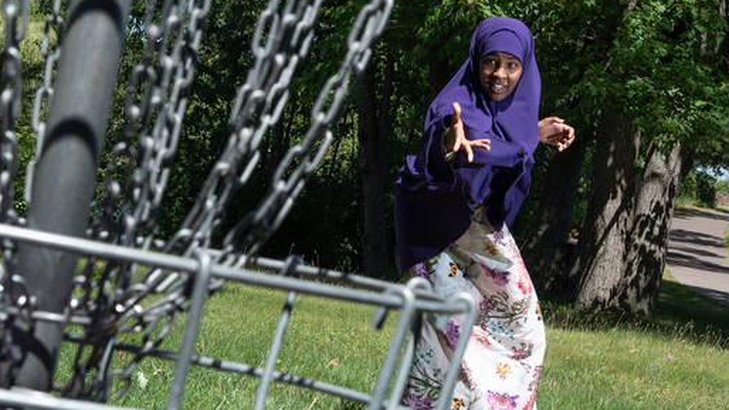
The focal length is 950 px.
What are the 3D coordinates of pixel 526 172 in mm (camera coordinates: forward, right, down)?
(4129, 706, -142)

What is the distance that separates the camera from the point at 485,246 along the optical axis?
13.6 ft

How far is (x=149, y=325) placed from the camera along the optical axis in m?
1.26

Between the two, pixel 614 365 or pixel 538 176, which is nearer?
pixel 614 365

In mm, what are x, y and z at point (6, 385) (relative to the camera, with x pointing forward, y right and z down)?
(1118, -417, 210)

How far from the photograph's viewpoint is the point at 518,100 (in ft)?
13.8

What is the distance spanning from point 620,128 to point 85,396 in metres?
13.0

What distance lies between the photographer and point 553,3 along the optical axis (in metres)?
10.9

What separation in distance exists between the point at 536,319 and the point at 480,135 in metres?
0.88

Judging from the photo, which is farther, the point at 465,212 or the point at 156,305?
the point at 465,212

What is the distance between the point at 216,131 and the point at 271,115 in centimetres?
1900

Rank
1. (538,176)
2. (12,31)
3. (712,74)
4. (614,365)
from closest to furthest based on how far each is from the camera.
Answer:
1. (12,31)
2. (614,365)
3. (712,74)
4. (538,176)

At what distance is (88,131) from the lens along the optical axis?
1105 millimetres

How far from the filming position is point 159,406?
3.86m

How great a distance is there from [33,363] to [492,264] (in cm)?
320

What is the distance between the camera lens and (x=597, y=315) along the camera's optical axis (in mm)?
12610

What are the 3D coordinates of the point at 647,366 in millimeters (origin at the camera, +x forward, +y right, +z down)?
(8165, 2430, 1389)

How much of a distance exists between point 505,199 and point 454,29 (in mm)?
8483

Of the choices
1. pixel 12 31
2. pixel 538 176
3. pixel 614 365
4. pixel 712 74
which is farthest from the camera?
pixel 538 176

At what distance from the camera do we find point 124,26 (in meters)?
1.14

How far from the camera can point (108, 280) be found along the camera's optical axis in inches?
50.3

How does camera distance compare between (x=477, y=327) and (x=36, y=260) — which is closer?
(x=36, y=260)

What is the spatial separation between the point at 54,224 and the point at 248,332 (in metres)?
5.40
